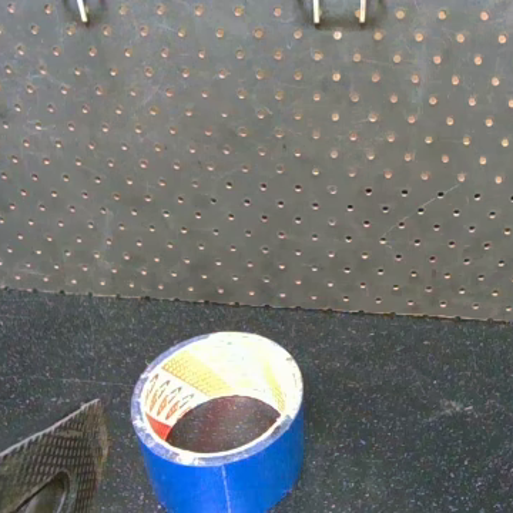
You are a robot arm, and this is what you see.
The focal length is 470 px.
Relative to the gripper, how far over to the left or right is the tape roll at pixel (217, 413)?
7.0 centimetres left
Would you say the pegboard at pixel (466, 158) is left or right of the gripper?
right
Tell me the distance between the camera and the tape roll at pixel (217, 413).
approximately 29.2 centimetres
Tell me the distance between the camera and the pegboard at pixel (466, 158).
approximately 31.9 centimetres
how far up or down should you move the gripper, in its own frame, to line up on the tape roll at pixel (217, 413)?
14.9 centimetres down
